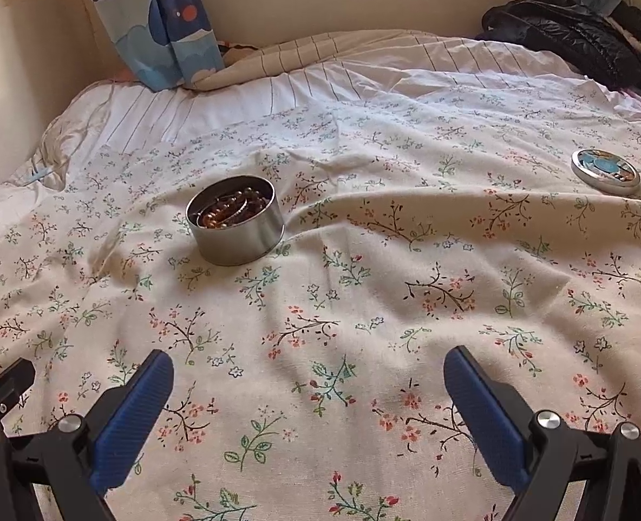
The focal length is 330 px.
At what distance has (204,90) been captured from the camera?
89.2cm

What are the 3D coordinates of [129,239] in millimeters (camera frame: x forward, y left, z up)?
(354, 229, 26)

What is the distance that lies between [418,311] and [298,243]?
0.455 feet

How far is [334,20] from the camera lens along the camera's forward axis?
3.021 feet

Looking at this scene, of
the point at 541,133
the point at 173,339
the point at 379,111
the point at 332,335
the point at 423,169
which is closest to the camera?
the point at 332,335

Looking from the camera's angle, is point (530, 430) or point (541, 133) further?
point (541, 133)

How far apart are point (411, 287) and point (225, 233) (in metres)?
0.177

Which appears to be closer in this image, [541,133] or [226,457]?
[226,457]

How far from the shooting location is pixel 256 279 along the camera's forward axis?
30.1 cm

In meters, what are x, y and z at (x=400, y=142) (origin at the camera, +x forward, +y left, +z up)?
(0.410, -0.106, 0.155)

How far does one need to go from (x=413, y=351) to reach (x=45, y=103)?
4.086ft

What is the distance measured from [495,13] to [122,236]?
1160 millimetres

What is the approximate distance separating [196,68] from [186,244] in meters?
0.820

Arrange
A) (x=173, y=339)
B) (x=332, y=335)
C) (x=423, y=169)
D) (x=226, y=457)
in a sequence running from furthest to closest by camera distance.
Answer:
(x=423, y=169), (x=173, y=339), (x=332, y=335), (x=226, y=457)

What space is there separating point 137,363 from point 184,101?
2.786 feet

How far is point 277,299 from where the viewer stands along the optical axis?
0.892 feet

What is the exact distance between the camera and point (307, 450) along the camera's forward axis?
0.166 m

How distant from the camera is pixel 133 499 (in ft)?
0.451

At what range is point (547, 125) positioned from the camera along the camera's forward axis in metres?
0.414

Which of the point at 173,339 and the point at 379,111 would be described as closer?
the point at 173,339

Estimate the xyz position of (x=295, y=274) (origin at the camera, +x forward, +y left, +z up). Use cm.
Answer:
(29.4, 2.2, -1.3)

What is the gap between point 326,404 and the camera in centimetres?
18.8

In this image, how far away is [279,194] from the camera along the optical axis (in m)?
0.395
